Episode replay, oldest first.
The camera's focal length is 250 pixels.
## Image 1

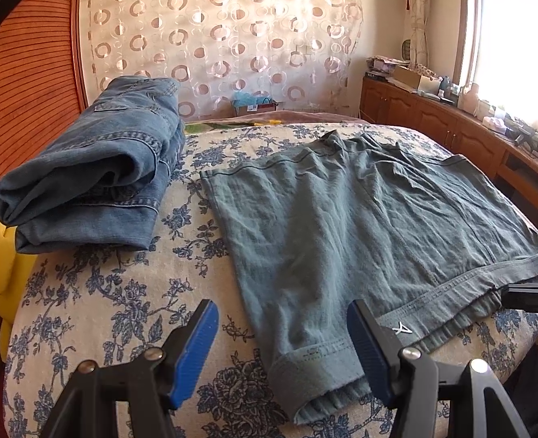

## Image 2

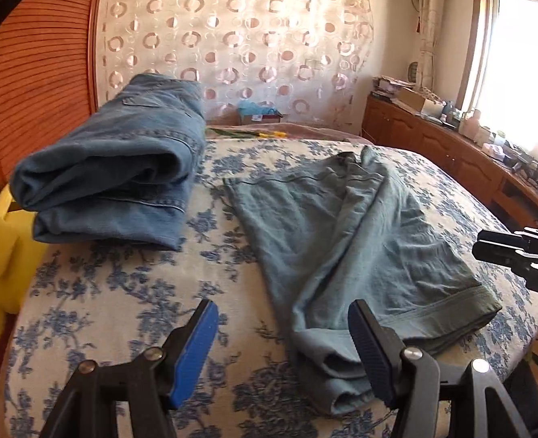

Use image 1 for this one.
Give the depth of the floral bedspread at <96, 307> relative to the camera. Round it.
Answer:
15 cm
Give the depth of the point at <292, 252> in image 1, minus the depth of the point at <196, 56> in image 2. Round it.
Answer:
-142 cm
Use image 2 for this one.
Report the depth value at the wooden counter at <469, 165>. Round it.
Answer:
111 cm
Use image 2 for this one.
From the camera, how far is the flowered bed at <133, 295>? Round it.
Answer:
16 cm
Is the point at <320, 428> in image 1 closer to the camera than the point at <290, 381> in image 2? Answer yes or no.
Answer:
yes
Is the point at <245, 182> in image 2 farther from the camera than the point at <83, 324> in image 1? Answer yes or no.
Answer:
yes
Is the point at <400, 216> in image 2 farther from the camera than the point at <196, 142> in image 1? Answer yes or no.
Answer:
no
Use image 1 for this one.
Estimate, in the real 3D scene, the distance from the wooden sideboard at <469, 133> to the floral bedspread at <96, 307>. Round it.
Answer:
167 cm
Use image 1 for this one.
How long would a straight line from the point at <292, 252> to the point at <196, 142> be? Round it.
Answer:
29 cm
